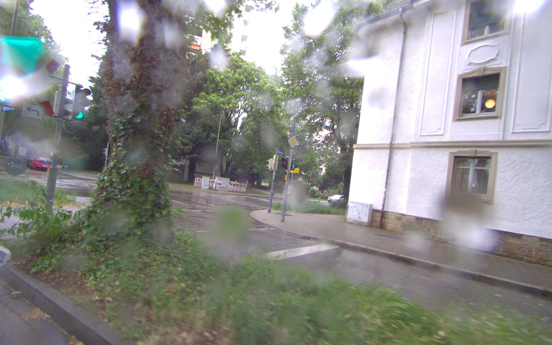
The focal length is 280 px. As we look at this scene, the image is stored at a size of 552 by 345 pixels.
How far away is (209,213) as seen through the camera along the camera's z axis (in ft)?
40.4

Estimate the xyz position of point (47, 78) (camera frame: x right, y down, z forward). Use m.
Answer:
(-5.11, -2.18, 6.30)

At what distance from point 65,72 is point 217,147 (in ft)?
87.4

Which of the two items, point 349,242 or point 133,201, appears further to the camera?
point 349,242

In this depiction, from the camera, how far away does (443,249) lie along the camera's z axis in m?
9.86

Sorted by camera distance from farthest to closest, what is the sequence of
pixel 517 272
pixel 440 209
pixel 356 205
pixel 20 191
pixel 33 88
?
pixel 356 205, pixel 440 209, pixel 20 191, pixel 517 272, pixel 33 88

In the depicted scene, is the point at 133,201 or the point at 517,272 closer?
the point at 133,201

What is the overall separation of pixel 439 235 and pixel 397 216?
6.33ft

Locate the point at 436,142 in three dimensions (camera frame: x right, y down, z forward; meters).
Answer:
(6.52, -1.50, 11.58)

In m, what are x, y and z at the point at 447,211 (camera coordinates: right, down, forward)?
(6.67, 1.19, 11.14)

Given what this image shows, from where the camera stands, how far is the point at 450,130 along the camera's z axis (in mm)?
11296

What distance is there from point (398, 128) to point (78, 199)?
1312cm

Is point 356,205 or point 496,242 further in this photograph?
point 356,205

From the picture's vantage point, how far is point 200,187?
31765 millimetres

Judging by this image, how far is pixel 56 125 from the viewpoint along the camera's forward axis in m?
6.53

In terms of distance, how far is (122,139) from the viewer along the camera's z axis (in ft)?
105

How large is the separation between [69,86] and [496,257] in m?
13.3

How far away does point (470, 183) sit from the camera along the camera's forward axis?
10.8m

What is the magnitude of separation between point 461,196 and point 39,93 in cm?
1344

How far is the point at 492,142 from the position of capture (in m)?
10.2

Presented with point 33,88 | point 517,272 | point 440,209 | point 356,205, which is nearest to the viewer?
point 33,88

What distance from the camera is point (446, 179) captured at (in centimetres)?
1124

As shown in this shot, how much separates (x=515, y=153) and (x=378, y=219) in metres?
5.63
